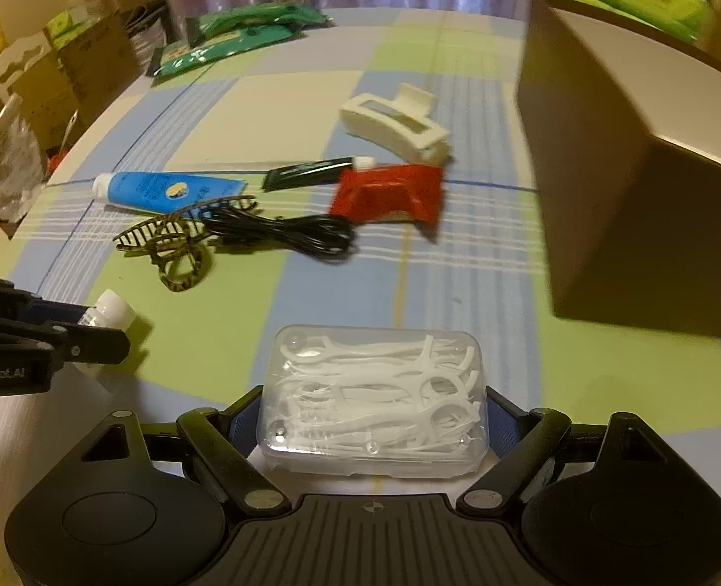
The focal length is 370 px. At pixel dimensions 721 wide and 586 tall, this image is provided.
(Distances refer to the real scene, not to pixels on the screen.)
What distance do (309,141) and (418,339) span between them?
8.46 inches

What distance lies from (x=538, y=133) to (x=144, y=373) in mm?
300

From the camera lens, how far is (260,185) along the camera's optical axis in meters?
0.26

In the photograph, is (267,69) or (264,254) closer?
(264,254)

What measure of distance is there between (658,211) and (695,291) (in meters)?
0.07

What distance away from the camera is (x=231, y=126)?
31.1cm

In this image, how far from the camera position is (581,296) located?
166mm

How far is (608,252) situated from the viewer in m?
0.14

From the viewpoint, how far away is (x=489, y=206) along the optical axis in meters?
0.23

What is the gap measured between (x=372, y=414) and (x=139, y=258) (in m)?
0.21

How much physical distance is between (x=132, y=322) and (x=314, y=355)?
148mm

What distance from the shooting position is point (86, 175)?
30.5 centimetres

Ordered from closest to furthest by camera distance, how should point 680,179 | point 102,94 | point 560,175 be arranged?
1. point 680,179
2. point 560,175
3. point 102,94

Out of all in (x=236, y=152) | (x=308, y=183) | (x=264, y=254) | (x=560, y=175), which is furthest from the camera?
(x=236, y=152)

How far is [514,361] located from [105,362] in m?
0.21

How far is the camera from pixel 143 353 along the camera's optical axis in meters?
0.19

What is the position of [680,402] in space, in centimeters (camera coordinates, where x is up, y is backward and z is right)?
(-6.1, -14.8, 18.0)

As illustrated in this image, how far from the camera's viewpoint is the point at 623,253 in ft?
0.44

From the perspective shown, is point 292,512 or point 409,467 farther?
point 409,467

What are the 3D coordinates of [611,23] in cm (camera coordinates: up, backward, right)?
(23.8, -20.6, 21.5)

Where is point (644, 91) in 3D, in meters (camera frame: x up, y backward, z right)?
(0.085, -0.105, 0.116)

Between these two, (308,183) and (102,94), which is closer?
(308,183)

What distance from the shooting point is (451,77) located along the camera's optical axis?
0.34 meters
